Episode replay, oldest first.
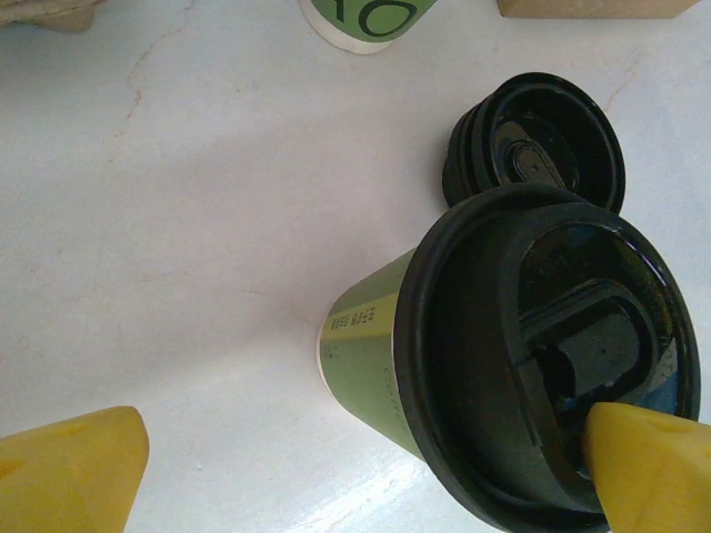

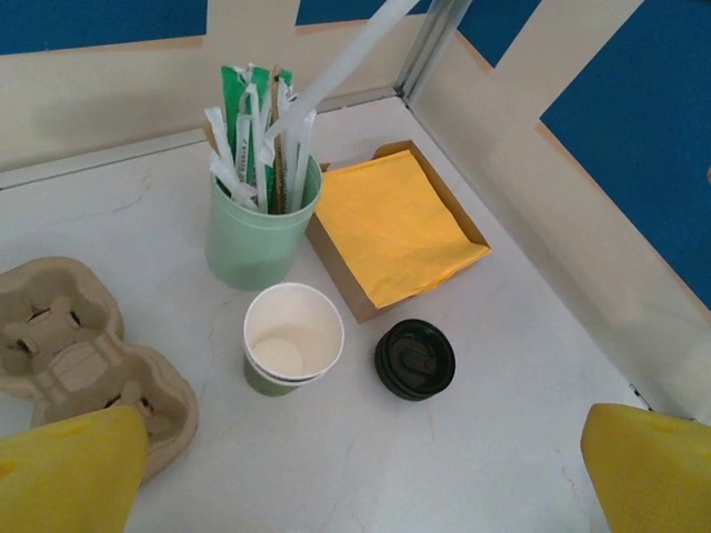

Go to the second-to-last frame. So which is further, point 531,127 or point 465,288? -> point 531,127
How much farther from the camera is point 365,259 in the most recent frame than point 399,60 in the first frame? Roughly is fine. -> 12 inches
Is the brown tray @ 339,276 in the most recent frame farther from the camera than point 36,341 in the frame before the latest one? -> yes
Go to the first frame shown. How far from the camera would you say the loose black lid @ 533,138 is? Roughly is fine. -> about 9 inches
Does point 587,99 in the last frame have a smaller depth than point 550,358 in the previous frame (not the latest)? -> no
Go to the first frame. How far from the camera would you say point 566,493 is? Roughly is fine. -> about 3 inches
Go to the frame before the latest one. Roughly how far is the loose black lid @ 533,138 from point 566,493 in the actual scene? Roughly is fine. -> about 8 inches
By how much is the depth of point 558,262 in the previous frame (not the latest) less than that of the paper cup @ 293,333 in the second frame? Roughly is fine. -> 14 inches
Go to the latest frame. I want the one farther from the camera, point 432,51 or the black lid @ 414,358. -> point 432,51
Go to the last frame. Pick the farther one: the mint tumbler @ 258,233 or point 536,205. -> point 536,205
